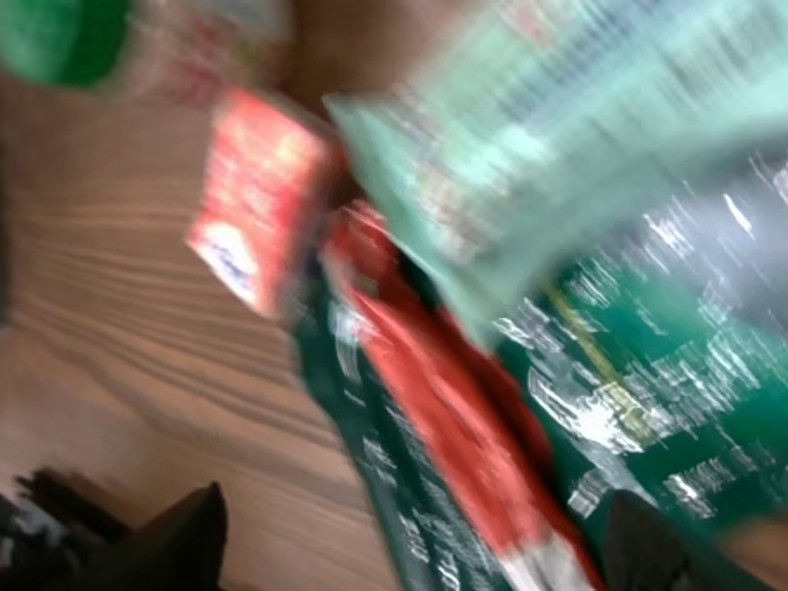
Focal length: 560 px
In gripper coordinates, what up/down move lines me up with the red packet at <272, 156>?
4 cm up
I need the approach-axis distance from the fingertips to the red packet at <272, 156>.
13 cm
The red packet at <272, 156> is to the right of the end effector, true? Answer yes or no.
no
